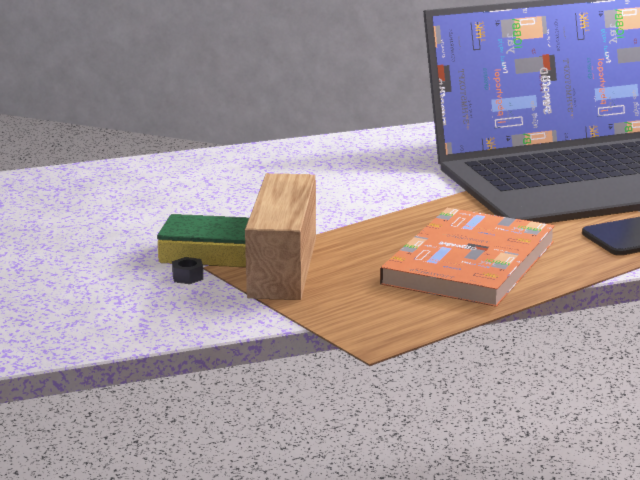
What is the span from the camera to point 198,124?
4450 millimetres

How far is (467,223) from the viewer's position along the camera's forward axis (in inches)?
65.59

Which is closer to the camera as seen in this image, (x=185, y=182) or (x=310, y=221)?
(x=310, y=221)

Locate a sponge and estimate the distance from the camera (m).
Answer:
[203, 239], 1.598 m

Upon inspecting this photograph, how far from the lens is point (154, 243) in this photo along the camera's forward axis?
167.7 cm

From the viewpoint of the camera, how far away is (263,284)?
152.2cm

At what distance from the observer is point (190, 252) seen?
1.606m

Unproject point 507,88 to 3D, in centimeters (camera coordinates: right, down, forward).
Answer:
(24.4, -19.7, 190.7)

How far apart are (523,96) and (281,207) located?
19.56 inches

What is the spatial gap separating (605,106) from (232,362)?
2.449 feet

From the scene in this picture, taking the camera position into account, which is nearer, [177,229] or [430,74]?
[177,229]

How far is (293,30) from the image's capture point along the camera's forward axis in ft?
13.797

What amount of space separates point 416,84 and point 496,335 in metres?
1.103

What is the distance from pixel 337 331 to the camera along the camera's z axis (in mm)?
1457

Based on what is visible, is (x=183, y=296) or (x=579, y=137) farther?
(x=579, y=137)

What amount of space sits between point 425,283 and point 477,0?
252.7 centimetres

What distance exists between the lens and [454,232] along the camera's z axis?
164.1 cm

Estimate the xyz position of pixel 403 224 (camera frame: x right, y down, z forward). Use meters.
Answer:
(0.098, -0.018, 1.720)

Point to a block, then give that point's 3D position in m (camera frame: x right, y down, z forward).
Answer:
[281,237], at (-0.039, -0.003, 1.499)
